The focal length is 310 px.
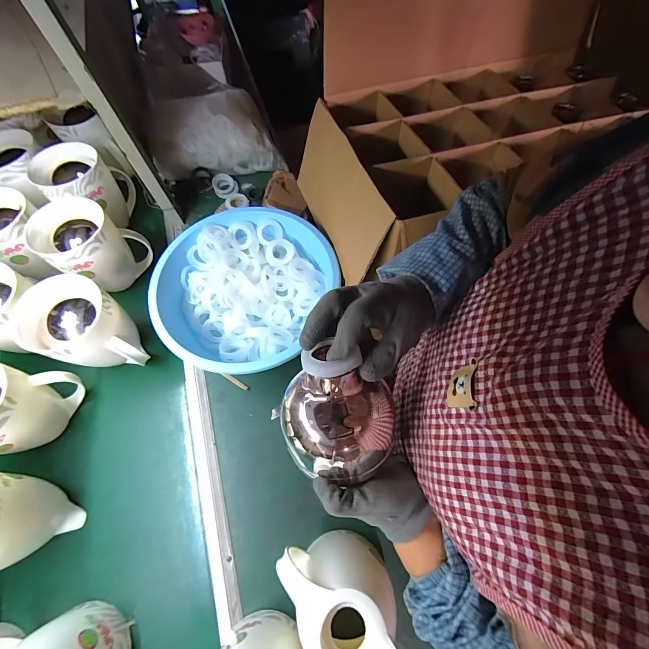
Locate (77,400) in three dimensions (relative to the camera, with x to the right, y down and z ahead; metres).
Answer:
(-0.522, 0.161, 0.665)

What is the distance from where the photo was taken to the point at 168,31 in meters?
1.035

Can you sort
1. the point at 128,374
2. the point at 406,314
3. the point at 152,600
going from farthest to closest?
the point at 128,374 > the point at 152,600 > the point at 406,314

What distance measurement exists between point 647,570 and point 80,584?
774 mm

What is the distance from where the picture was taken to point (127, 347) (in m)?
0.614

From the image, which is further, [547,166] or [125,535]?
[125,535]

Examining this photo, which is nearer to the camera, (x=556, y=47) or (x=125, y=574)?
(x=125, y=574)

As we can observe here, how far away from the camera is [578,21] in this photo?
0.705 metres

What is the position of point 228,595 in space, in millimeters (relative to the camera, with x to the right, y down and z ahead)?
(-160, 452, 524)

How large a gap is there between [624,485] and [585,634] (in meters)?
0.079

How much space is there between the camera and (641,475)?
0.522 feet

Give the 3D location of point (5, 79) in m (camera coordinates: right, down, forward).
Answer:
(-0.686, -0.526, 0.674)

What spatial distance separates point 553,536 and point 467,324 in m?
0.175

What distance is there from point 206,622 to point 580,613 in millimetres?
573

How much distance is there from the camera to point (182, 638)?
0.503 metres

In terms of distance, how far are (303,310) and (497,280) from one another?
44.4 centimetres

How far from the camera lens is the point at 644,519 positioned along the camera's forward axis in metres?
0.160

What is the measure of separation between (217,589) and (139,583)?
14.1 centimetres

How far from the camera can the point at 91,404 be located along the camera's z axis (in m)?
0.675

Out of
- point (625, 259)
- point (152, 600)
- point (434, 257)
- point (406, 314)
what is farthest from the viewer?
point (152, 600)

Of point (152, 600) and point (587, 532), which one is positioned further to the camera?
point (152, 600)

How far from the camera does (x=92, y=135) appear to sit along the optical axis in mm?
801

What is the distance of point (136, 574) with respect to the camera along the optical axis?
0.548 meters
